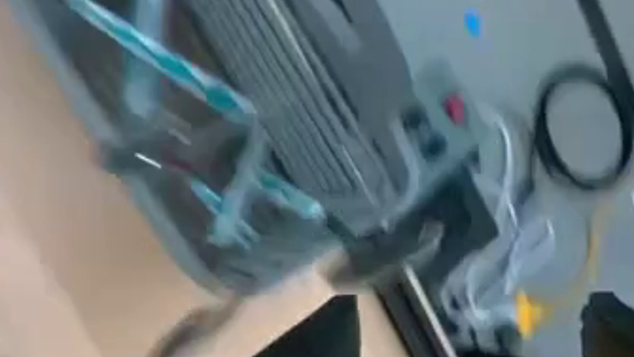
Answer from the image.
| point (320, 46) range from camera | 23.6 centimetres |
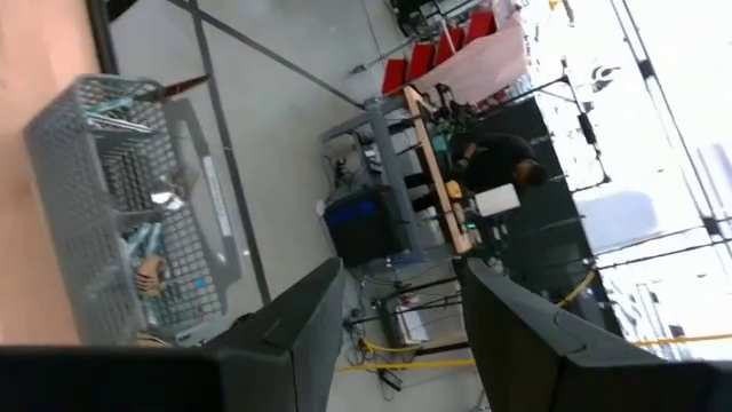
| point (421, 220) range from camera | 290.9 centimetres |
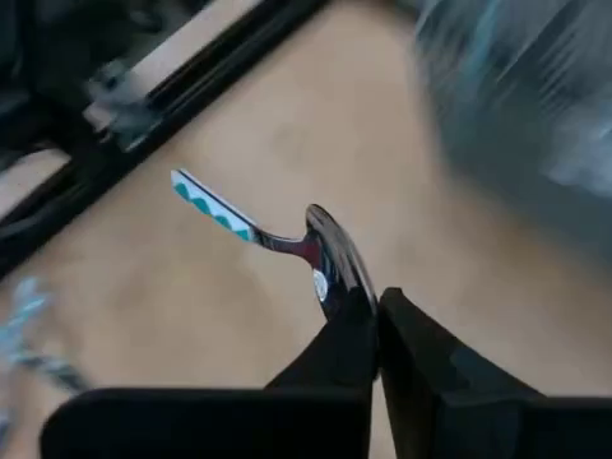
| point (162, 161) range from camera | 49.8 centimetres |
